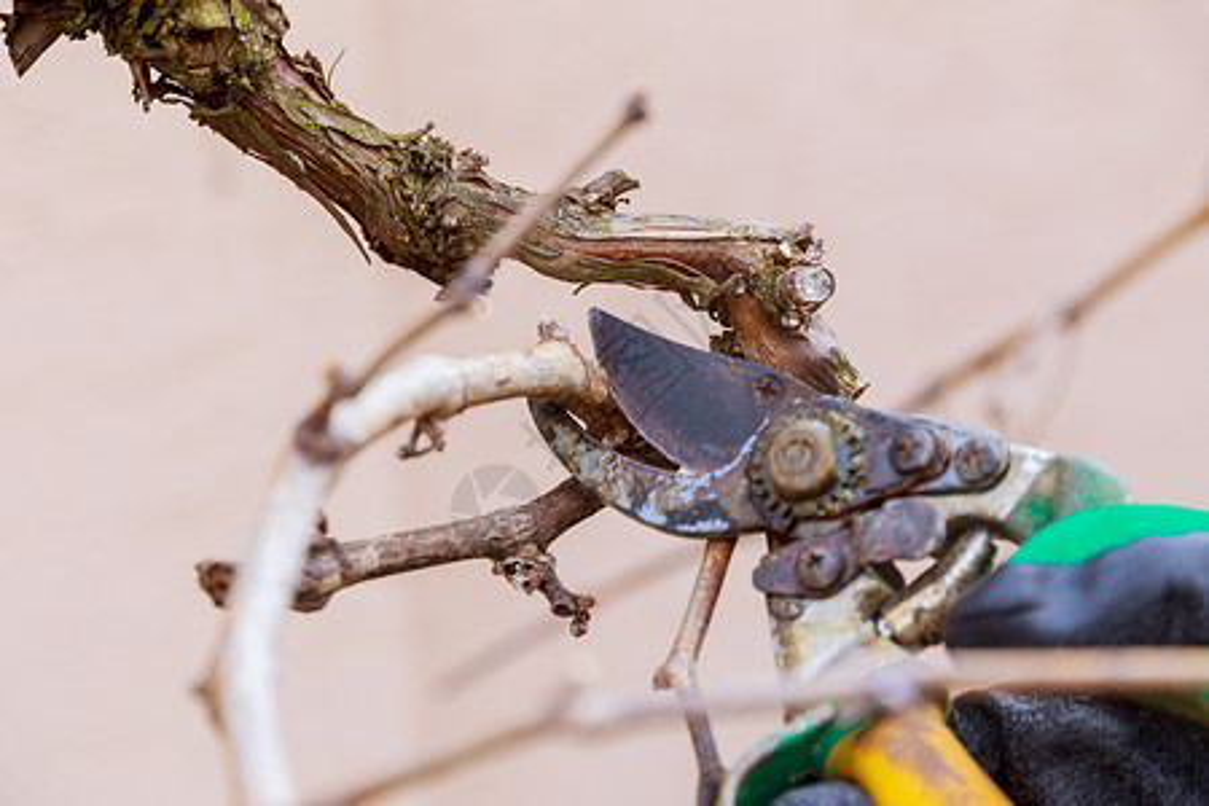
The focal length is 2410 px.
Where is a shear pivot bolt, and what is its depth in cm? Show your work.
Pixel: (801, 460)
Endpoints: (788, 498), (818, 423)
Size in the image = sqrt((818 - 788)^2 + (498 - 423)^2) = 81 px
Actual size: about 1.3 cm
Distance from the camera = focal length * actual size / size in the image = 2410 * 1.3 / 81 = 38.7 cm
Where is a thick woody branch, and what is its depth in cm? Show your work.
Pixel: (420, 549)
Endpoints: (210, 597), (597, 506)
Size in the image = sqrt((597 - 210)^2 + (597 - 506)^2) = 398 px
Actual size: about 6.5 cm
Distance from the camera = focal length * actual size / size in the image = 2410 * 6.5 / 398 = 39.4 cm
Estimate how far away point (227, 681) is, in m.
0.294
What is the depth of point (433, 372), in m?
0.352
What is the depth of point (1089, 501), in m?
0.366
